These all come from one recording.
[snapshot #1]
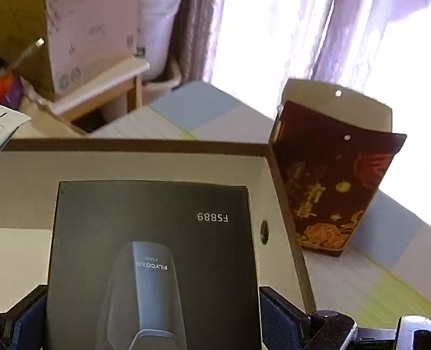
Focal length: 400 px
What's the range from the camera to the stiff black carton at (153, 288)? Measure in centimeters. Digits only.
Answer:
12.3
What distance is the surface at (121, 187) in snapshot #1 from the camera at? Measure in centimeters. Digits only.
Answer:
13.9
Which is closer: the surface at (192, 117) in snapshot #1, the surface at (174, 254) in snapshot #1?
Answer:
surface at (174, 254) in snapshot #1
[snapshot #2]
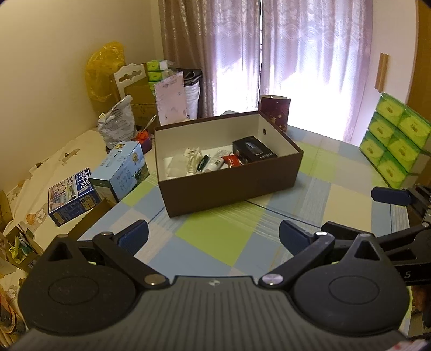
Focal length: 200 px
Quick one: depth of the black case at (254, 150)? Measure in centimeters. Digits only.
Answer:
57.6
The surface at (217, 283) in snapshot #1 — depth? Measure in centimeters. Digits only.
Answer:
12.8
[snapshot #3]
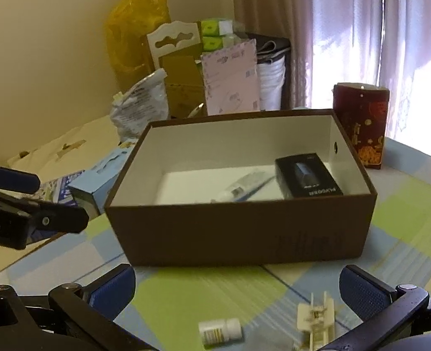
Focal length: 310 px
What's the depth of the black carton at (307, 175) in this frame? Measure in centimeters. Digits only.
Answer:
49.6
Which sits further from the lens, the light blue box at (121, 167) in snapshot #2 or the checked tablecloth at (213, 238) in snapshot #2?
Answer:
light blue box
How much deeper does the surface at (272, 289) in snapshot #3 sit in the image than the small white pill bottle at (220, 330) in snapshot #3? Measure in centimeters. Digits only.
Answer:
6.6
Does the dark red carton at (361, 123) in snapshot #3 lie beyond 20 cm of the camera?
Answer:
yes
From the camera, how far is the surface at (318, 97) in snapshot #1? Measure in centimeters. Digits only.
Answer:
34.2
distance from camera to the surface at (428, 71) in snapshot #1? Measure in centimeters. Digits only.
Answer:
109.5
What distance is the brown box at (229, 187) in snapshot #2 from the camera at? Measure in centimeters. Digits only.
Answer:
44.5
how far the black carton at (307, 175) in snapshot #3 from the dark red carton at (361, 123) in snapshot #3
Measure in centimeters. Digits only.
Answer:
14.1
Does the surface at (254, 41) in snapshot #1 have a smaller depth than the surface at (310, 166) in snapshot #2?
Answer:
no
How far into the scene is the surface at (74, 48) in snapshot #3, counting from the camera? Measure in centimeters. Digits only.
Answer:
149.2
